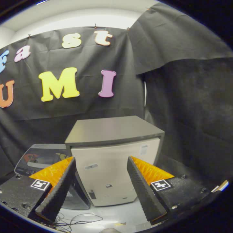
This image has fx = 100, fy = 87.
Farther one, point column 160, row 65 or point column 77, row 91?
point column 160, row 65
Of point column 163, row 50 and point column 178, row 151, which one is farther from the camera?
point column 178, row 151
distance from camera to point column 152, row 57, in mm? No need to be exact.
approx. 463 mm
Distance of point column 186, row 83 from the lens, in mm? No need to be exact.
approx. 452 mm
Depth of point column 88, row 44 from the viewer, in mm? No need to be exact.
approx. 354 mm
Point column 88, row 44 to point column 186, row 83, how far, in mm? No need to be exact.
approx. 546 mm
